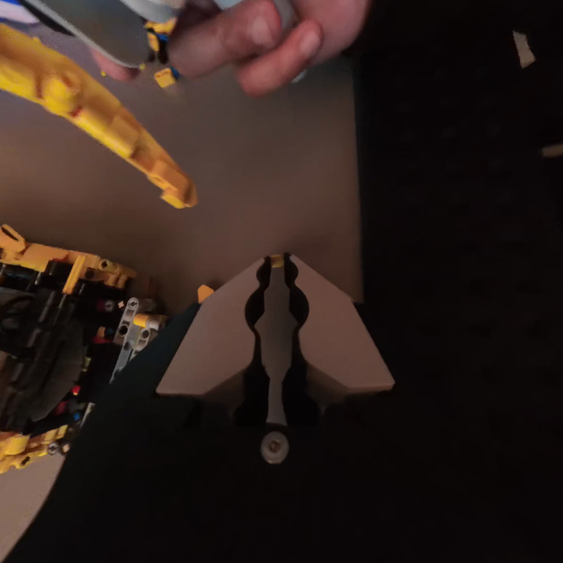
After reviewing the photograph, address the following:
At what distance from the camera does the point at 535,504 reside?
0.10 m

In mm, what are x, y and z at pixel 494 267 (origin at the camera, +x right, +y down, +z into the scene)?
(110, -7, 124)

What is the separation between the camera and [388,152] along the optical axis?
149mm

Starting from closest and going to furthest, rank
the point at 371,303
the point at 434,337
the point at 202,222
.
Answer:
the point at 434,337 → the point at 371,303 → the point at 202,222

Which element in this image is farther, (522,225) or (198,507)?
(522,225)

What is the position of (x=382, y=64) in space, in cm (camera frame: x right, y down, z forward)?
(7.0, -14.9, 16.4)

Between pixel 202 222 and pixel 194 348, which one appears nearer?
pixel 194 348

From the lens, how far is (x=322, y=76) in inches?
7.48

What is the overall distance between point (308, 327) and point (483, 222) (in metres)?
0.12

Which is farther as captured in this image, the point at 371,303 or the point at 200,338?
the point at 371,303

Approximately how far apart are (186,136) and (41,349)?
17.8 cm

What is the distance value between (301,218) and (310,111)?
0.292 feet

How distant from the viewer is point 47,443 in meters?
0.14

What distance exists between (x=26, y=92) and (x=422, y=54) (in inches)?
8.28

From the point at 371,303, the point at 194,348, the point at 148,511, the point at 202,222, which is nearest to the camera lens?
the point at 148,511

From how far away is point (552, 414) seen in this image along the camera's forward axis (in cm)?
10.8

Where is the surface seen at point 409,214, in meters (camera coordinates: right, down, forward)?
(0.073, -0.039, 0.138)

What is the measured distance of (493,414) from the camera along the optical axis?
0.366 ft

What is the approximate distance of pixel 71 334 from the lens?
0.13 metres

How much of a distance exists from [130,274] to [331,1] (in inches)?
7.91

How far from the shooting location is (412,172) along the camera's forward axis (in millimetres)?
142

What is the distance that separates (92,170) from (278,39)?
18.9cm

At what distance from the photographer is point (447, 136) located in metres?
0.14
